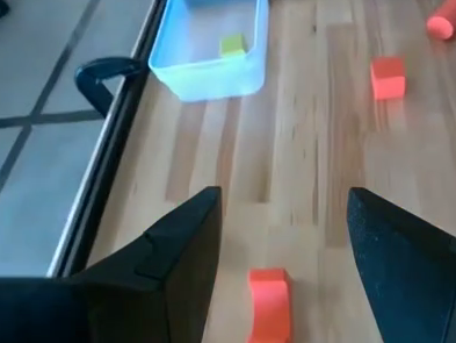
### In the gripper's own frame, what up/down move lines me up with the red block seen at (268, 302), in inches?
down by 6.4 inches

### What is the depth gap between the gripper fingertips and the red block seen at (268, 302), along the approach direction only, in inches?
5.3 inches

